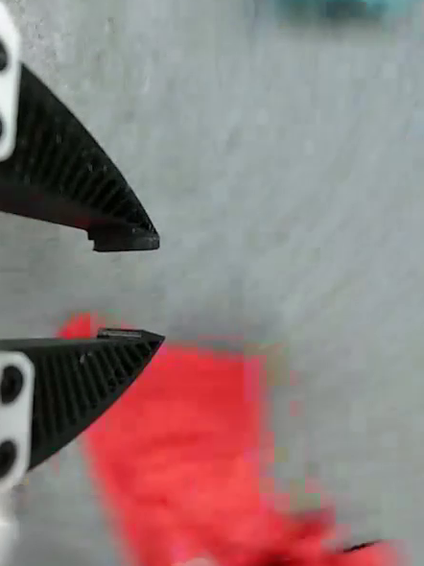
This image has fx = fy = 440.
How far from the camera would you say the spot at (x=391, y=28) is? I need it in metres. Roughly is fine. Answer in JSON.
{"result_m": 0.28}

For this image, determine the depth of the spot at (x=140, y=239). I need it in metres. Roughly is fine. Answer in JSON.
{"result_m": 0.13}

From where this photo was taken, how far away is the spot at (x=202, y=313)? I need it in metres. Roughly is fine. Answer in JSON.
{"result_m": 0.31}

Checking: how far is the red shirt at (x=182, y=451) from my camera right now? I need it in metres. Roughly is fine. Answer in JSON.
{"result_m": 0.33}

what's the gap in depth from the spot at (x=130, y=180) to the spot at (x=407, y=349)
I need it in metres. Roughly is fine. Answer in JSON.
{"result_m": 0.04}

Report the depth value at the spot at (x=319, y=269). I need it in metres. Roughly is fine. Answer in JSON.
{"result_m": 0.31}

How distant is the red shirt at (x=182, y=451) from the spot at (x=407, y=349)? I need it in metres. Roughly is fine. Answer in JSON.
{"result_m": 0.19}

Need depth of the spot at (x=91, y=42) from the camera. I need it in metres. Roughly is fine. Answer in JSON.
{"result_m": 0.27}

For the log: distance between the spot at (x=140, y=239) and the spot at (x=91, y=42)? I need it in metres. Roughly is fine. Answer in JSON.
{"result_m": 0.21}

